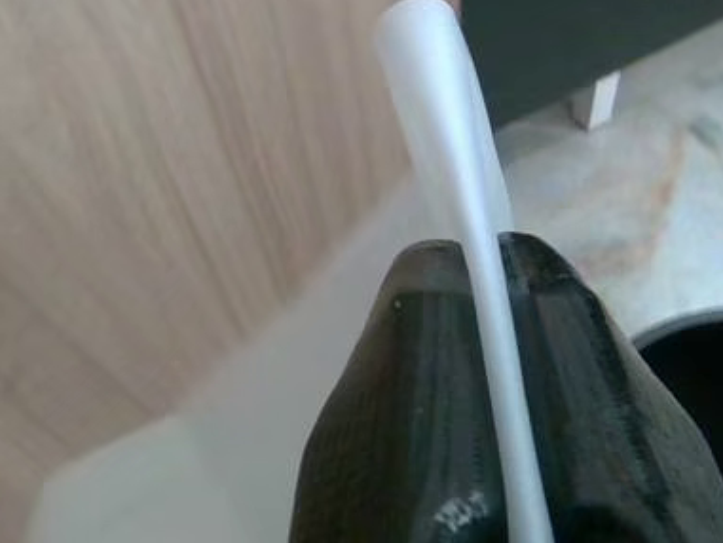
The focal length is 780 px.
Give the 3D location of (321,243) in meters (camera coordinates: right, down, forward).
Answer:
(-0.023, -0.016, 0.432)

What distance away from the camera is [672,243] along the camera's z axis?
0.89m

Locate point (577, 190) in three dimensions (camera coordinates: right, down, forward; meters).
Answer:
(0.270, -0.101, 0.939)

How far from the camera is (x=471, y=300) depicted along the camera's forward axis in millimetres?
72

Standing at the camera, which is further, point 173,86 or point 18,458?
point 18,458

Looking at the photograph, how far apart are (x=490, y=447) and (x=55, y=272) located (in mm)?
321

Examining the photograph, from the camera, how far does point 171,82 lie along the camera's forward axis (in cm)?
30.2

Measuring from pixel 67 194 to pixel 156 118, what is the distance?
48mm

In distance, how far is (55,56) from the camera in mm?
270

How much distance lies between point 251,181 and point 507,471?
1.042ft

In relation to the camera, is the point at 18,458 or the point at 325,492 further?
the point at 18,458

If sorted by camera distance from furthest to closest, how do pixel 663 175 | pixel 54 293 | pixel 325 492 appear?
pixel 663 175
pixel 54 293
pixel 325 492

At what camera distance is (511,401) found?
6.4 centimetres

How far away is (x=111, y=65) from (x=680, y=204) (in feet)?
2.61

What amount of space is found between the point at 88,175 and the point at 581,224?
70.7 cm

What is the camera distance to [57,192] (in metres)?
0.32

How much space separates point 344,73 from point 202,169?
7.8 centimetres

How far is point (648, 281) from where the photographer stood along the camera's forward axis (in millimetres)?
867

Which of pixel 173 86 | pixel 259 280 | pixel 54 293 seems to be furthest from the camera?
pixel 259 280

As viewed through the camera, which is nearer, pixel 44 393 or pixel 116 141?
pixel 116 141

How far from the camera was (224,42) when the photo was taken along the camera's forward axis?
0.30 m

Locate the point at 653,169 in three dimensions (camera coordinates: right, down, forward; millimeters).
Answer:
(371, -129, 945)

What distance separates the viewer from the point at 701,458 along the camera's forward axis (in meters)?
0.06
